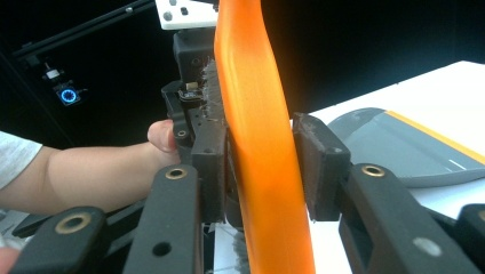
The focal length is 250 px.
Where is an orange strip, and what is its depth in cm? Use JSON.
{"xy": [273, 208], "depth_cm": 8.9}
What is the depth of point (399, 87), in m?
0.460
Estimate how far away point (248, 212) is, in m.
0.091
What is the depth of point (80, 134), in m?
1.088
